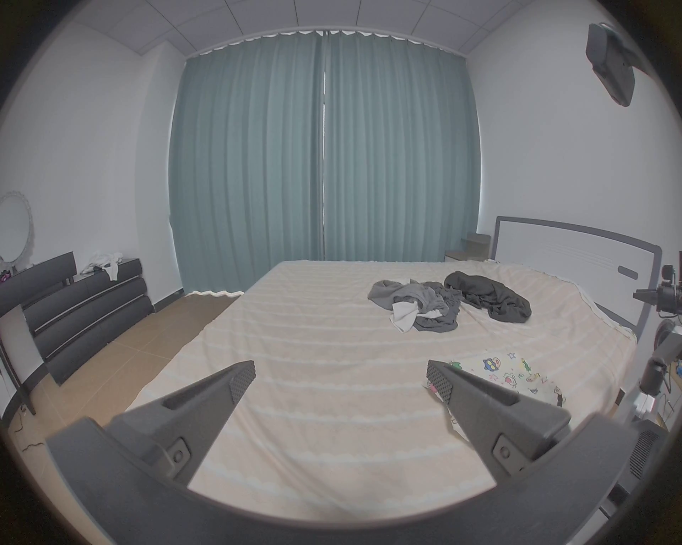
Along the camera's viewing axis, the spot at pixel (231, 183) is 1.48 m out.
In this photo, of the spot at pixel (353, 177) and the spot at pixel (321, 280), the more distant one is the spot at pixel (353, 177).
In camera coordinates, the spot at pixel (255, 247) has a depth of 1.68 m.
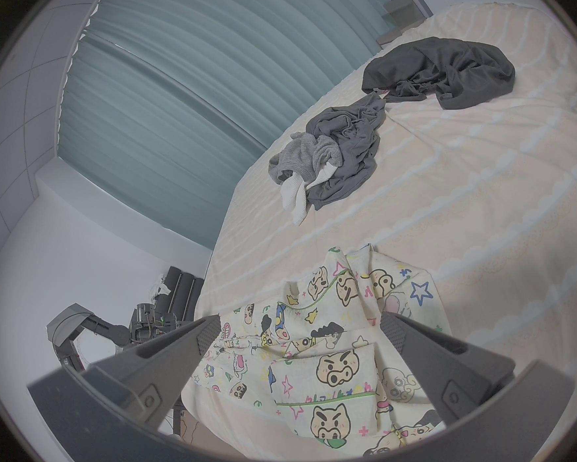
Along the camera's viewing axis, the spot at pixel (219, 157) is 1.46 m out.
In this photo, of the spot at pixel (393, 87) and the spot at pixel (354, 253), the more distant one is the spot at pixel (393, 87).
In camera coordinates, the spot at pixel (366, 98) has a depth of 0.33 m.
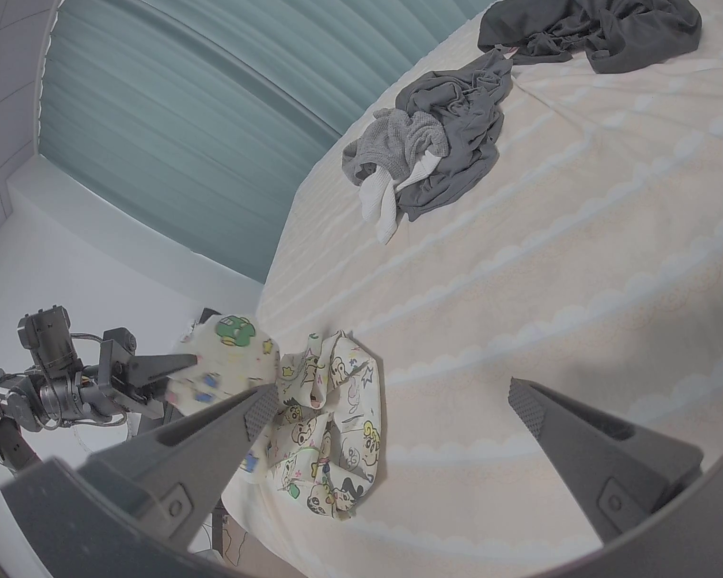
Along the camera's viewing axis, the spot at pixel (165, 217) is 1.73 m out.
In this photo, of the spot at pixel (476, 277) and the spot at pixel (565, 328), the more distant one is the spot at pixel (476, 277).
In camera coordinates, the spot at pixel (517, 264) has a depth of 0.19 m.
